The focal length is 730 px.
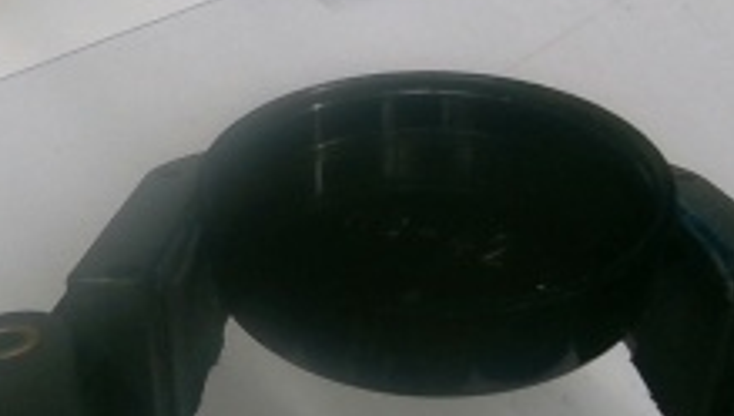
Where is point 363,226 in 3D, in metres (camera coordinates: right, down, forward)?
(0.000, 0.002, 0.089)

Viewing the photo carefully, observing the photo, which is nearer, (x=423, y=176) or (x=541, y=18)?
(x=423, y=176)

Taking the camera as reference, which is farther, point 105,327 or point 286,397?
point 286,397

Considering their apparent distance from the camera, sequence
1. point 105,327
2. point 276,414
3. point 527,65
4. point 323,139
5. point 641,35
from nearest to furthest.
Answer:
1. point 105,327
2. point 323,139
3. point 276,414
4. point 527,65
5. point 641,35

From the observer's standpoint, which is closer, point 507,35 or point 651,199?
point 651,199

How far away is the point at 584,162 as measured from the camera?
0.088 meters

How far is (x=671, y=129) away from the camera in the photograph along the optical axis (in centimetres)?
21.5

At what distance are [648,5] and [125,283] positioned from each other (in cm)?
22.9

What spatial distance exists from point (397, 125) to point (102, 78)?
0.362ft

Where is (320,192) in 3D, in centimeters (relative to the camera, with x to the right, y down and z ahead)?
(-0.6, -0.2, 9.0)

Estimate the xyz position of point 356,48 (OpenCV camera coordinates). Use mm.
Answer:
(-3, -44, 202)

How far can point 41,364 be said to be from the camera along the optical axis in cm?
6.3

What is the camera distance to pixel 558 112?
3.51 inches

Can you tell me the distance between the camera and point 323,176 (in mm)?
91

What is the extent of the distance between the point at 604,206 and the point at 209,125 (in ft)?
0.375

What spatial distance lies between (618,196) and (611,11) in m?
0.173

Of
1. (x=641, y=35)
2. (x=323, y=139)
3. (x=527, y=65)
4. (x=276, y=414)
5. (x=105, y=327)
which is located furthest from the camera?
(x=641, y=35)

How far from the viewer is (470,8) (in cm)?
22.3

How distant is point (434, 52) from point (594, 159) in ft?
0.419

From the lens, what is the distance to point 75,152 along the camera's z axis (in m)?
0.164

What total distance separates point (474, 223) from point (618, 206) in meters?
0.017

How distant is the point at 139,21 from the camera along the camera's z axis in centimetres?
18.8

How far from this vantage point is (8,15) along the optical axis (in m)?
0.180
